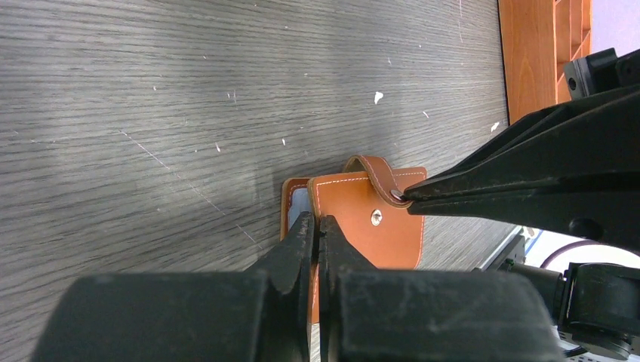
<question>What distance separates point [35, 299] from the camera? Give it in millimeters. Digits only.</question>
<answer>95</answer>
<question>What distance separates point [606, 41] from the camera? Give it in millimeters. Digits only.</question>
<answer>519</answer>
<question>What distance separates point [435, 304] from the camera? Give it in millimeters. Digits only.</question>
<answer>32</answer>
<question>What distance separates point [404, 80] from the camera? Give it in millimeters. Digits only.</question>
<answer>229</answer>
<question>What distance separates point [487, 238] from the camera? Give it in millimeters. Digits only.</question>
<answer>385</answer>
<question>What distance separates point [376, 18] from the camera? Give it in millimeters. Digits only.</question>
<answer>201</answer>
